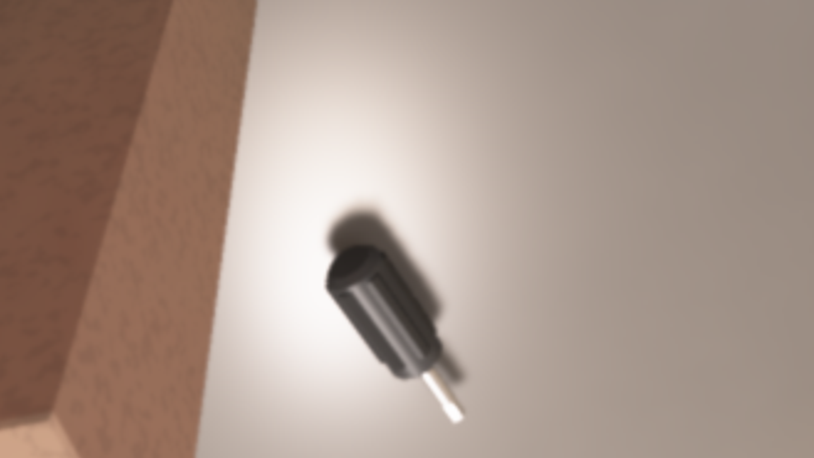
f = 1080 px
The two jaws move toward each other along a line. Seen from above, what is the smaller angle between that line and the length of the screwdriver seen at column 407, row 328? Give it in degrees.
62°
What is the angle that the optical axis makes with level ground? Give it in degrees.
56°
